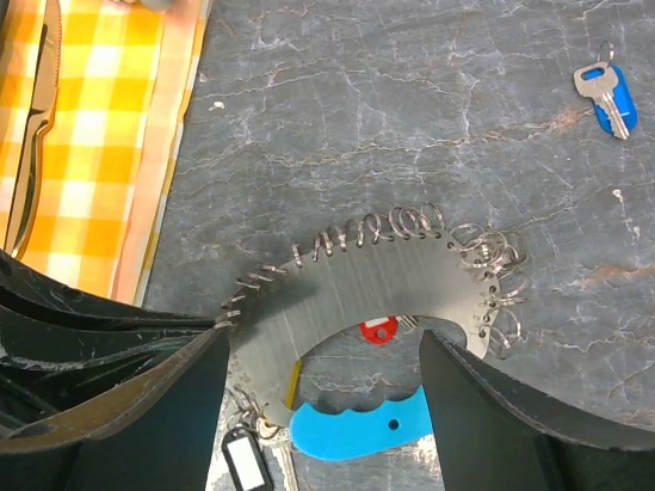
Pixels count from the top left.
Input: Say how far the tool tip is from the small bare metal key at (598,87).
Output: 26.2 cm.
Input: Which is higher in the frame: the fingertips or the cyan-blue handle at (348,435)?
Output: The fingertips.
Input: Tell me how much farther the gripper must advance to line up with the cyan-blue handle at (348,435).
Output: 2.5 cm.
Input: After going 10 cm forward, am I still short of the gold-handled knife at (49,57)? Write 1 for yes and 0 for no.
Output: 1
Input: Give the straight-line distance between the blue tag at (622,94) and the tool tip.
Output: 26.7 cm.
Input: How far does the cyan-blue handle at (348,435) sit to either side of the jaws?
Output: Right: 1.4 cm.
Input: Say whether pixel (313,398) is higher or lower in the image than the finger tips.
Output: Lower.
